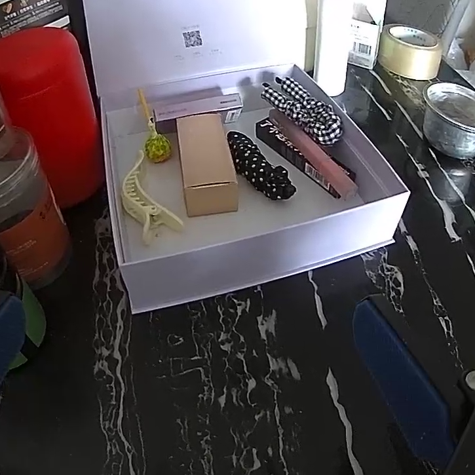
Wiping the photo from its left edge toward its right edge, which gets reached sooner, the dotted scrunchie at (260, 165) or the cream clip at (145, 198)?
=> the cream clip
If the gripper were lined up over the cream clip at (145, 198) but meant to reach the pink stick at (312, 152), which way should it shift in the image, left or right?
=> right
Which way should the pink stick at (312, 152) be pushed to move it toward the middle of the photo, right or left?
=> left
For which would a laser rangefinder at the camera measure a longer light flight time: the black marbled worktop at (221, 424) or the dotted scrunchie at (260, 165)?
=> the dotted scrunchie
